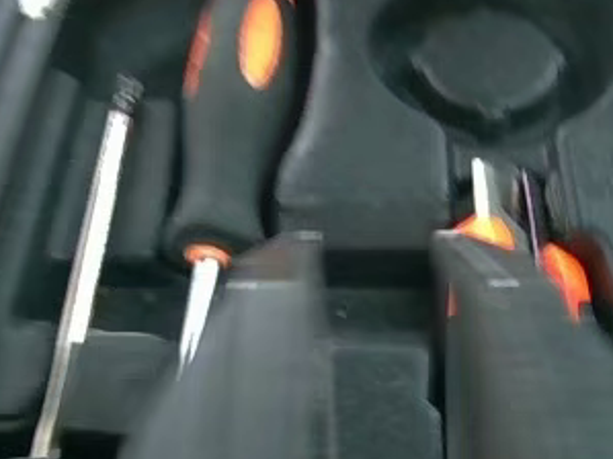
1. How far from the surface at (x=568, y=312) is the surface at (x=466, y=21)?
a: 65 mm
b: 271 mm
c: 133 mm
c
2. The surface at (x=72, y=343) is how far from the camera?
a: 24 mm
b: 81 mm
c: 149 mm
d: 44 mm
c
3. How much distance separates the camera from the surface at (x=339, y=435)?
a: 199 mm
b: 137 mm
b
